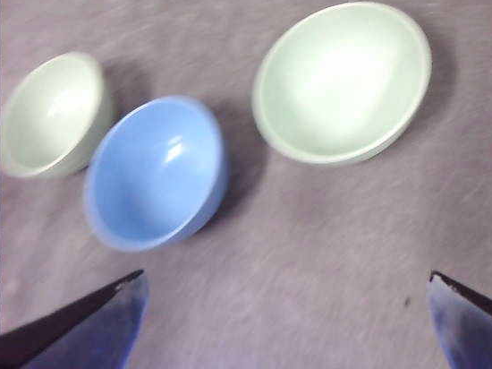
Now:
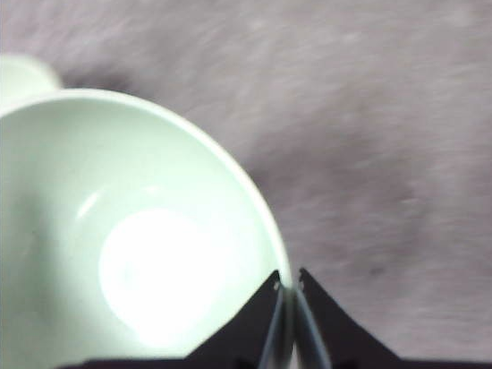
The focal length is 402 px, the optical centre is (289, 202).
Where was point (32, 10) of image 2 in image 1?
[68, 34]
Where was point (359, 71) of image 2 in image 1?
[286, 19]
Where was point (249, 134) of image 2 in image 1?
[220, 76]
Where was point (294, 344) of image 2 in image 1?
on the gripper
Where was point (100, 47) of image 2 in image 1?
[118, 46]
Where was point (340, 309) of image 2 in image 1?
on the gripper
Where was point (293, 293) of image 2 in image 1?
on the gripper
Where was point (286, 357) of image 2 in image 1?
on the gripper
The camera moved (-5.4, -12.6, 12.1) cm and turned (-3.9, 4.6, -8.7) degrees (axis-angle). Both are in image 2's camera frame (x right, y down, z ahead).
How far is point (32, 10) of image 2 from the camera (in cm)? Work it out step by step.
Same point in image 1: (68, 34)
Lens distortion: small
Without the rotation = (68, 34) rotated by (3.9, -4.6, 8.7) degrees = (48, -45)
Shift in y = -45 - 10 = -55 px
Pixels from centre = -45 - 202 = -247 px
Depth = (focal length * move down - pixels from centre * move ahead) / shift = (402 * (-12.6) - (-247) * 12.1) / (-55) = (-5065.2 - (-2988.7)) / (-55) = -2076.5 / (-55) = 37.8 cm
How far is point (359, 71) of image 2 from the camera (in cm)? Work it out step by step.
Same point in image 1: (286, 19)
Lens distortion: small
Without the rotation = (286, 19) rotated by (3.9, -4.6, 8.7) degrees = (284, -16)
Shift in y = -16 - 71 = -87 px
Pixels from centre = -16 - 202 = -218 px
Depth = (focal length * move down - pixels from centre * move ahead) / shift = (402 * (-12.6) - (-218) * 12.1) / (-87) = (-5065.2 - (-2637.8)) / (-87) = -2427.4 / (-87) = 27.9 cm
